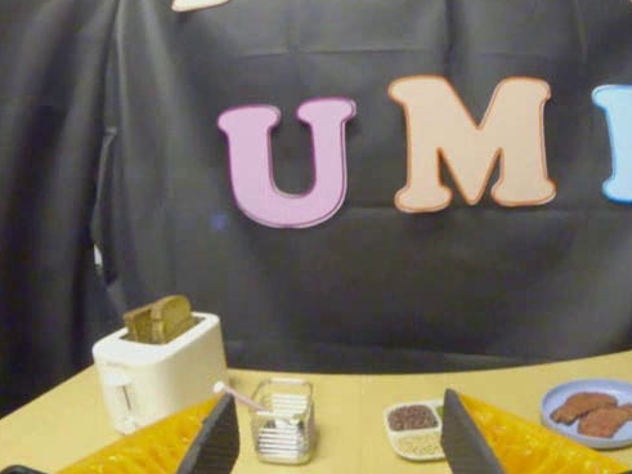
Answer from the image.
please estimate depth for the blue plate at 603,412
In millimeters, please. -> Looks like 442 mm.
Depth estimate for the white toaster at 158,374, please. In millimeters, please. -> That's 448 mm.
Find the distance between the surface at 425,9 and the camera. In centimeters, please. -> Estimated at 74.2 cm.
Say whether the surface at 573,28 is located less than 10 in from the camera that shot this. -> No.
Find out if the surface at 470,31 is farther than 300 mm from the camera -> Yes.
